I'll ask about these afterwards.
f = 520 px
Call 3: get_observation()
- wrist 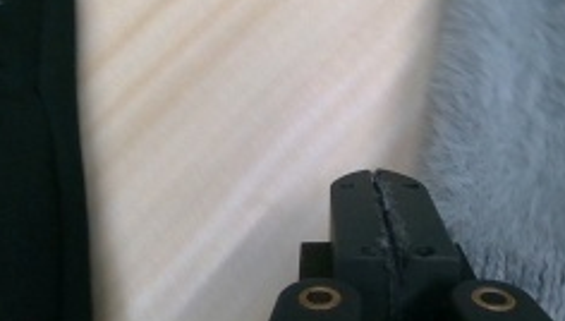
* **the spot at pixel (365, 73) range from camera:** 0.143 meters
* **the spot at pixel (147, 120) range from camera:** 0.145 meters
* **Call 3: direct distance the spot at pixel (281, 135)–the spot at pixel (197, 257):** 0.038 meters
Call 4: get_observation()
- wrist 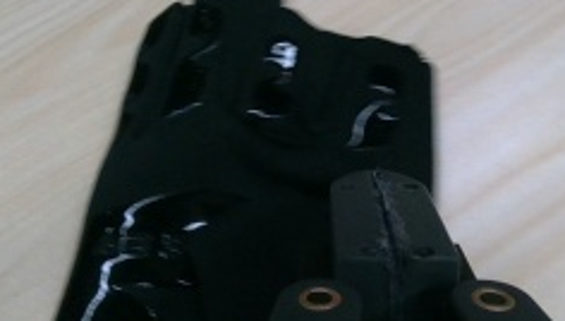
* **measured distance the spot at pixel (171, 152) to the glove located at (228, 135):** 0.015 meters
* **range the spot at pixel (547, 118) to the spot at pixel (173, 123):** 0.111 meters
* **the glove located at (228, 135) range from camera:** 0.140 meters
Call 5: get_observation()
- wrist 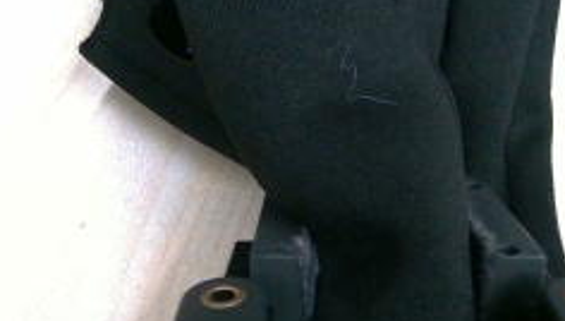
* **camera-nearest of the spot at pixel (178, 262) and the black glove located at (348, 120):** the black glove located at (348, 120)
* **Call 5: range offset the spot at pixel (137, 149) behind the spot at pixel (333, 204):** 0.039 meters
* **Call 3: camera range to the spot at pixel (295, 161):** 0.136 meters
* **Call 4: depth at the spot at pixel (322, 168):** 0.135 meters
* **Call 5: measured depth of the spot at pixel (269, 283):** 0.077 meters
